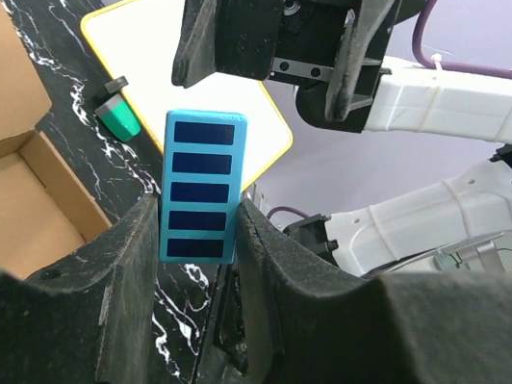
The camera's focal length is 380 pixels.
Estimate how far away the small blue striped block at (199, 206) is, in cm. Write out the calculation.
Physical size: about 5.6 cm
Edges: (195, 262), (207, 111)
Size in pixels = sqrt((207 - 195)^2 + (262 - 111)^2) = 151 px
Distance from the camera = focal length * physical size / size in pixels = 380 * 5.6 / 151 = 14.1 cm
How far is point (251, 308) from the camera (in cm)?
10.4
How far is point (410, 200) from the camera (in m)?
0.41
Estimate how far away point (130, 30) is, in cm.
48.5
